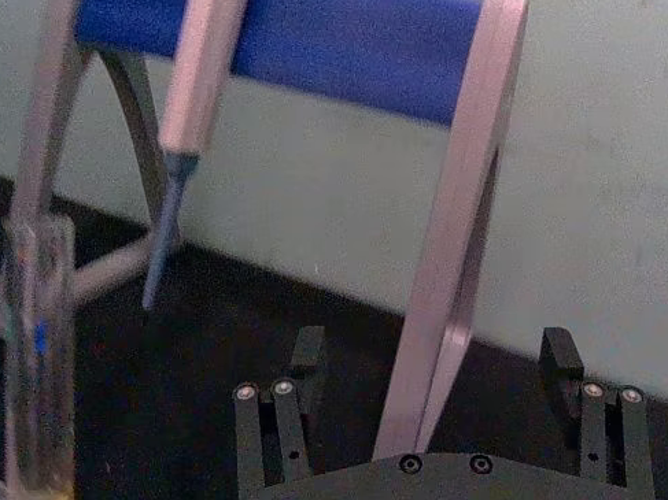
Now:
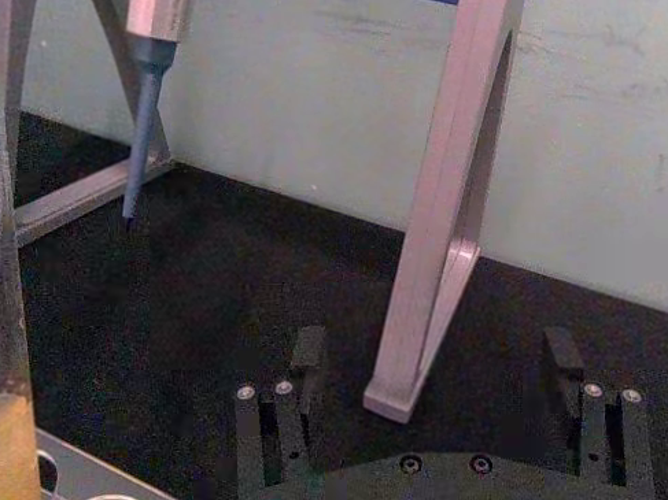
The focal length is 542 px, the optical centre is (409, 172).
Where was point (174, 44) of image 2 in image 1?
[199, 156]
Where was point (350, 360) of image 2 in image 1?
[349, 445]
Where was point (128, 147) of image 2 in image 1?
[141, 227]
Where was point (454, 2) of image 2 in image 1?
[449, 121]
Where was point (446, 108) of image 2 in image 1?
[440, 217]
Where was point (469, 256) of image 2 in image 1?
[462, 340]
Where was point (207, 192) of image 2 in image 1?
[215, 273]
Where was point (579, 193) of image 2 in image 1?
[565, 281]
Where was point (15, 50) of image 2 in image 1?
[53, 150]
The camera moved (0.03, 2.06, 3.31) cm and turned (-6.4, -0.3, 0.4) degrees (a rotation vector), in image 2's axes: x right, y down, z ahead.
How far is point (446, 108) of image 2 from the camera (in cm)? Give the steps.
Match in image 1: (440, 217)
Lens distortion: small
Corrected for the turn = (440, 217) rotated by (6.4, 0.3, -0.4) degrees = (443, 156)
Parallax in y = 156 - 108 = 48 px
Pixels from centre = 156 - 172 = -16 px
Depth = (focal length × move down - pixels from centre × move ahead) / parallax = (542 × 2.06 - (-16) × 3.31) / 48 = (1116.52 - (-52.96)) / 48 = 1169.48 / 48 = 24.4 cm
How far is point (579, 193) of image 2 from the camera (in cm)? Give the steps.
Match in image 1: (565, 281)
Lens distortion: small
Corrected for the turn = (565, 281) rotated by (6.4, 0.3, -0.4) degrees = (566, 218)
Parallax in y = 218 - 193 = 25 px
Pixels from centre = 218 - 172 = 46 px
Depth = (focal length × move down - pixels from centre × move ahead) / parallax = (542 × 2.06 - 46 × 3.31) / 25 = (1116.52 - 152.26) / 25 = 964.26 / 25 = 38.6 cm
